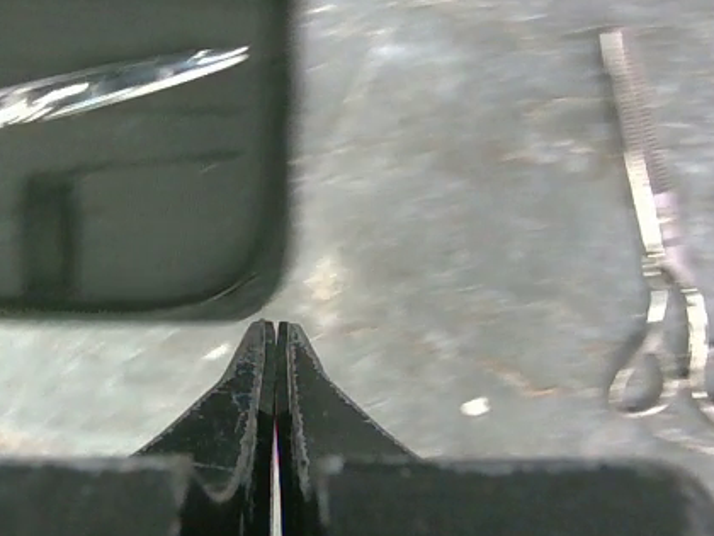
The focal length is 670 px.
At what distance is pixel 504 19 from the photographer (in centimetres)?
23.6

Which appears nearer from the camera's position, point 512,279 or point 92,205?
point 92,205

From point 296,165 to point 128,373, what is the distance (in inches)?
3.73

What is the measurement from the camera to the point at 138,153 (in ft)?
0.718

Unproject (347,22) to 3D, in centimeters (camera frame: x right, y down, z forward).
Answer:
(-0.3, -8.4, 22.6)

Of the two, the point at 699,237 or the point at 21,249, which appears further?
the point at 699,237

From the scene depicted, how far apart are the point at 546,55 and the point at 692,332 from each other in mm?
120

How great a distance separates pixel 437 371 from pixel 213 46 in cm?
14.1

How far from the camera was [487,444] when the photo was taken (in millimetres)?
261

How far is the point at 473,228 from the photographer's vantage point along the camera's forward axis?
24.6cm

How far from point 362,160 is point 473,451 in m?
0.118

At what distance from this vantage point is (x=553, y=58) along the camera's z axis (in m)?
0.242

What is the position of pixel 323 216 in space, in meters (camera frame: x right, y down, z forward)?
(-0.012, -0.018, 0.235)

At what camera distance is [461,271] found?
0.248 metres

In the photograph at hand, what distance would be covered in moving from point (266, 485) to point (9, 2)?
203mm

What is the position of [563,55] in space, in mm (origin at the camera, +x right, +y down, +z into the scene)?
(73, -76, 242)

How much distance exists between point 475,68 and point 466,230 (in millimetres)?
57

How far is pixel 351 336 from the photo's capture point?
0.800 ft

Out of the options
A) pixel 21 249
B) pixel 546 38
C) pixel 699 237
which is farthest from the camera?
pixel 699 237

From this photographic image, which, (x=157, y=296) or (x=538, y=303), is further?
(x=538, y=303)

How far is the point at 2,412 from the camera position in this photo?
22.4cm

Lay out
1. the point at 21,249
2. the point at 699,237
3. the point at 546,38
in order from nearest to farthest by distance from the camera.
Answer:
the point at 21,249
the point at 546,38
the point at 699,237

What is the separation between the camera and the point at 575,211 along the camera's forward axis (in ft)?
0.829
